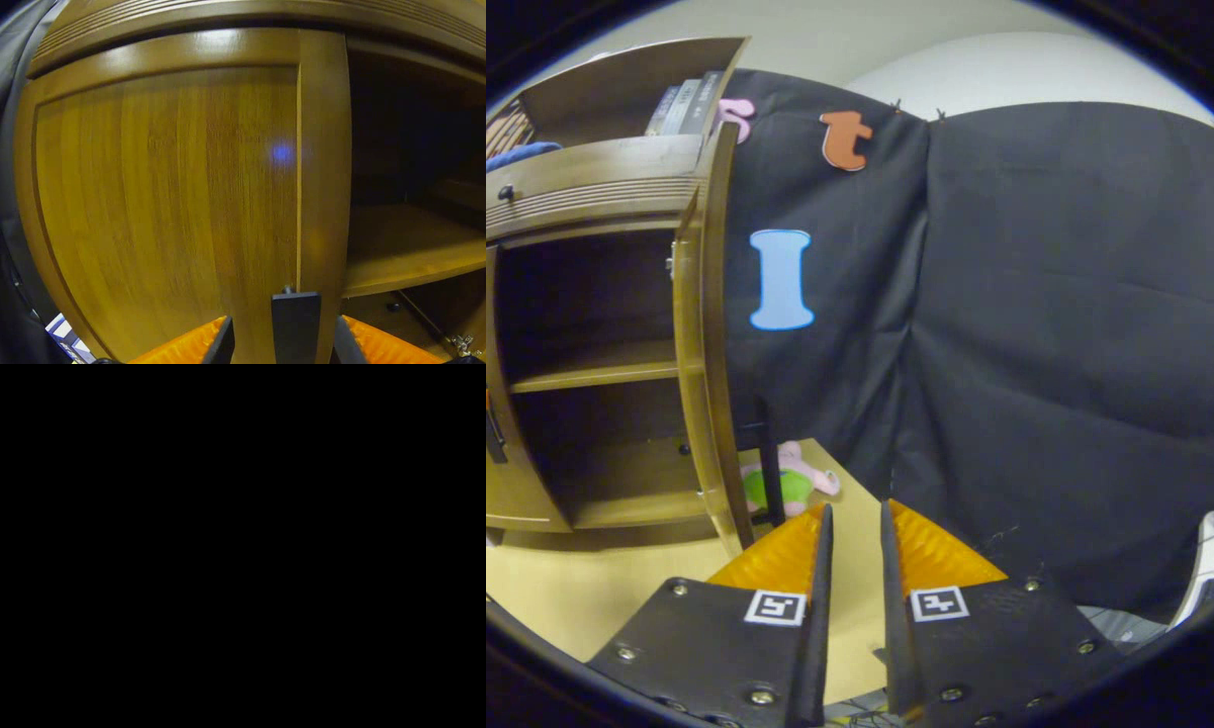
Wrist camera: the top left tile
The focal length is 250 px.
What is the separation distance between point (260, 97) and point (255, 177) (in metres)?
0.06

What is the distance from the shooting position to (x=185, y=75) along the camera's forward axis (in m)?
0.14

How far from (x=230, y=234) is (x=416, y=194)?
16.21 inches

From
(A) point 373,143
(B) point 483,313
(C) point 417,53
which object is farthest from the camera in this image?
(A) point 373,143

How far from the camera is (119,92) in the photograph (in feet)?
0.48

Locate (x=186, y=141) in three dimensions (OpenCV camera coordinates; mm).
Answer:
(-36, -29, 150)

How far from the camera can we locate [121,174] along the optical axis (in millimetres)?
157

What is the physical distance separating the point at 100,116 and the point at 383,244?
27.7cm

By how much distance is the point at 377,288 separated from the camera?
0.480 feet

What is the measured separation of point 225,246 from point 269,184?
0.06 m

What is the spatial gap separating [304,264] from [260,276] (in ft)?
0.11

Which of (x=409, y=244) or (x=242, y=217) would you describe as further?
(x=409, y=244)

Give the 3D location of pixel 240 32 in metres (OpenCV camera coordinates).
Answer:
(-0.007, -0.108, 0.131)

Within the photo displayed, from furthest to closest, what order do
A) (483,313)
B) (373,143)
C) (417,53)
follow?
(373,143) → (483,313) → (417,53)

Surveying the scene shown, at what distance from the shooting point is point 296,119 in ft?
0.47

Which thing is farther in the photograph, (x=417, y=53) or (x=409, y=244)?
(x=409, y=244)

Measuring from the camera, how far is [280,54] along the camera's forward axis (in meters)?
0.13

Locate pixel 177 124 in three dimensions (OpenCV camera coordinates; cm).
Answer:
(-4.1, -4.0, 14.8)

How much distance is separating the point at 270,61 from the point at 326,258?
0.496 feet

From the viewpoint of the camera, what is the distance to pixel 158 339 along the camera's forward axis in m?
0.19

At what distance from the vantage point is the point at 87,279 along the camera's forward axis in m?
0.18

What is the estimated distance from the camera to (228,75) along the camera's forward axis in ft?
0.46

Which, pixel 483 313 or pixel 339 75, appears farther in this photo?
pixel 483 313
